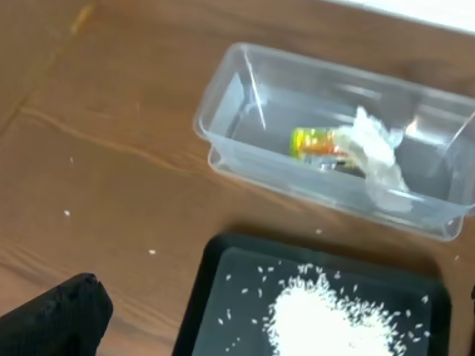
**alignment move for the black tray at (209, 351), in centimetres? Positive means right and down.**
(-8.4, +32.5)

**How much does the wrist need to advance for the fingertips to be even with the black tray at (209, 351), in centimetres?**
23.2

